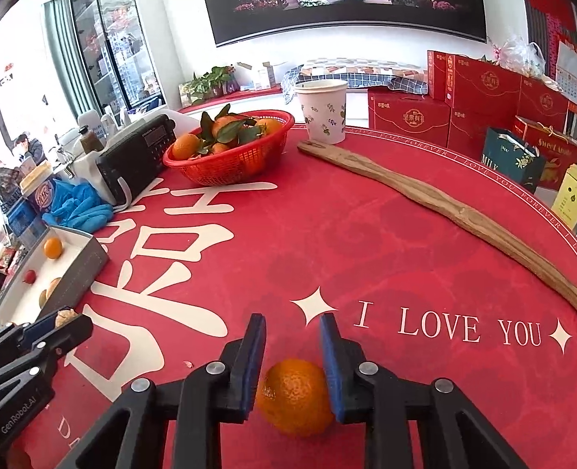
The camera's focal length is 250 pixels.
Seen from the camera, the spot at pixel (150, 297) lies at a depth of 179 mm.
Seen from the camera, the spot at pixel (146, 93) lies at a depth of 1673 mm.
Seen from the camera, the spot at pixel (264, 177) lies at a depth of 284 mm.
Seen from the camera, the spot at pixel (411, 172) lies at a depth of 249 mm.
